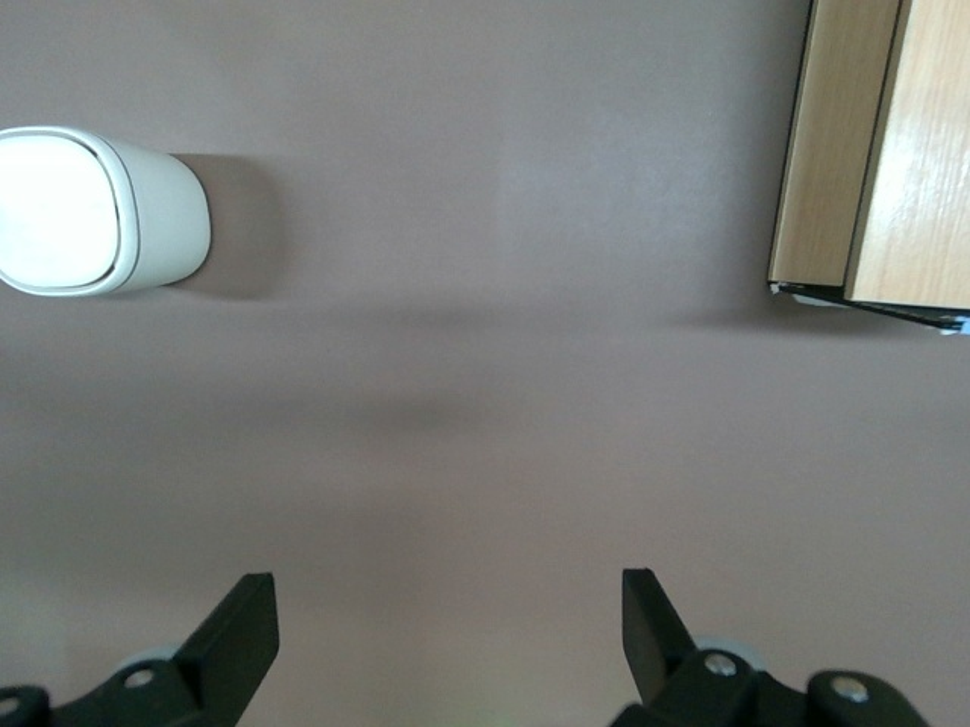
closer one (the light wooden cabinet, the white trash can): light wooden cabinet
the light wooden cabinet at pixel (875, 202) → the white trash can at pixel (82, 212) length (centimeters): 56
